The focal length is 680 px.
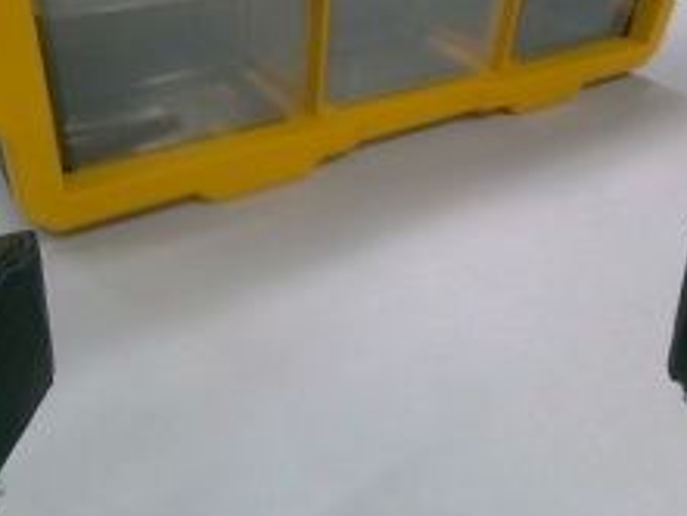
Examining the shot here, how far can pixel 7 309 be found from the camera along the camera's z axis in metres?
0.081

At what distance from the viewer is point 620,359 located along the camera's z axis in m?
0.244

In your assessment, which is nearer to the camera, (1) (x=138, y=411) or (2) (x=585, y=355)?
(1) (x=138, y=411)

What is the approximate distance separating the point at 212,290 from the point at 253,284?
15 mm

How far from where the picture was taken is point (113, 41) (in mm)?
240

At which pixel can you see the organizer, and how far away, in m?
(147, 172), 0.264 m

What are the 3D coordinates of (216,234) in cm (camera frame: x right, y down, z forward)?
(-5.3, -1.0, 27.5)

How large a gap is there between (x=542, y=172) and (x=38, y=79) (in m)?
0.234

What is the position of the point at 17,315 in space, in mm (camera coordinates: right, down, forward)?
(-42, 7, 84)

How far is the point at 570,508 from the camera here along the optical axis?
0.198m

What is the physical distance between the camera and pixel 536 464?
0.678 feet

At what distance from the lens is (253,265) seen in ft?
0.861

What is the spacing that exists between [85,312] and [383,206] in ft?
0.444

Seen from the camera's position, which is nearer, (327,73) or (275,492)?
(275,492)

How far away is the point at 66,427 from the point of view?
0.197 metres

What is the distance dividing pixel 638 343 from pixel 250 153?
16.8cm

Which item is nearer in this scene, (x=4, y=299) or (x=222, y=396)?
(x=4, y=299)

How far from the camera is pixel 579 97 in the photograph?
0.409 metres
